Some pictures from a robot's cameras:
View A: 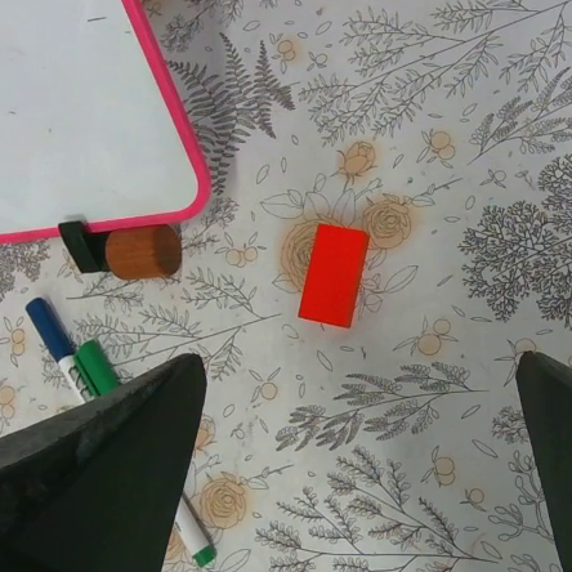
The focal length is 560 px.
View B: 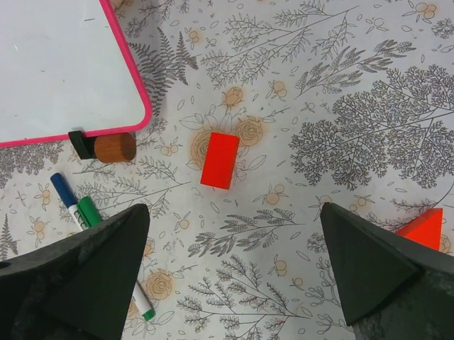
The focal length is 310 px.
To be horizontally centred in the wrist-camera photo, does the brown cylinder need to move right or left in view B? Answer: right
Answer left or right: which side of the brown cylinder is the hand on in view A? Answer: right
